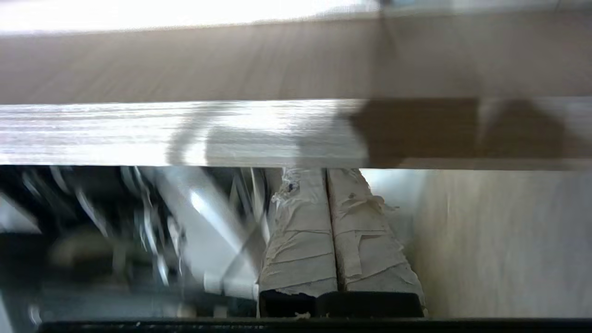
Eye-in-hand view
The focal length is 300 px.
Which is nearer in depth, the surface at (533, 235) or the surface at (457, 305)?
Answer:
surface at (533, 235)
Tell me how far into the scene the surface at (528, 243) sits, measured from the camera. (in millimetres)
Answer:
338
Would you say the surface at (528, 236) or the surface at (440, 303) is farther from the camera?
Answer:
surface at (440, 303)
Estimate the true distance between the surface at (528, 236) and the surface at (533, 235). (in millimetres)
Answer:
8
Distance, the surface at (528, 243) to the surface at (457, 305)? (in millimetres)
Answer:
270
